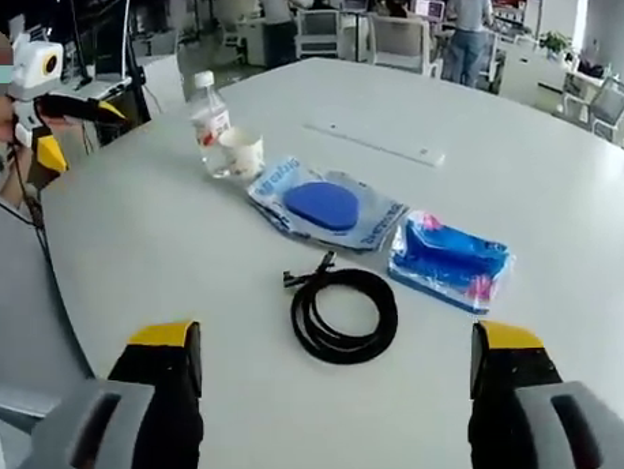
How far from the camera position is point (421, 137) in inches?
21.02

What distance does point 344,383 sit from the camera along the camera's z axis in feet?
0.770

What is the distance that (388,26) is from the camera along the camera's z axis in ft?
5.127

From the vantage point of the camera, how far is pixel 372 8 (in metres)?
2.583

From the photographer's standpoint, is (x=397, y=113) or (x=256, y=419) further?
(x=397, y=113)

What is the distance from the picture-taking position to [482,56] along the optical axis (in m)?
1.959

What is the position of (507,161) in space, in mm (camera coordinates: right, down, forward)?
(388, -133, 462)

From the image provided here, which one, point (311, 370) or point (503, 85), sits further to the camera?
point (503, 85)

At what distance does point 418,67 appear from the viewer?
1.684 m

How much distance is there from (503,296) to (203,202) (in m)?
0.431

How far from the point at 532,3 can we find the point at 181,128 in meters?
6.087

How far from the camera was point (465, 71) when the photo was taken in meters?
2.098

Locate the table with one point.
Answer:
[589,220]

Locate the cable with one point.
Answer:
(346, 312)

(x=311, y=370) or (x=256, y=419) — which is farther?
(x=311, y=370)

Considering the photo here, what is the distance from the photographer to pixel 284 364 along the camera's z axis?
25.1 centimetres

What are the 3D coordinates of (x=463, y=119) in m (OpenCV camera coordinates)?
(0.377, -0.277, 0.600)

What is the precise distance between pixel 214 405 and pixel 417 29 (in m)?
2.135

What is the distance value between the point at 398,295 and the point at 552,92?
5.336 metres
